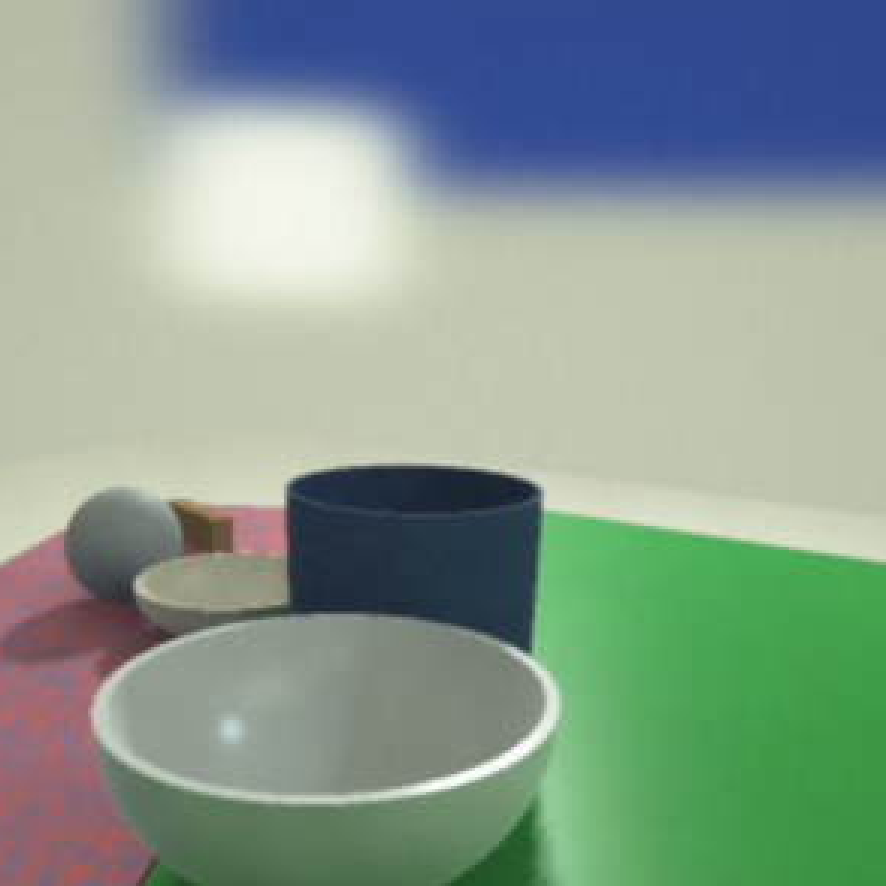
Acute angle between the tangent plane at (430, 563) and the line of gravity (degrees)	2
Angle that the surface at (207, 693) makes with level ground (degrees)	69
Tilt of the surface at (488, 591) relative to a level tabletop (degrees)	88
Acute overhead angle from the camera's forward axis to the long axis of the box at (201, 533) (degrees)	39
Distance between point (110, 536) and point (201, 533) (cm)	14.3
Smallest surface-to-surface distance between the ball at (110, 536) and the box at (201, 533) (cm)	6.5
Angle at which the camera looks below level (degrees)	9
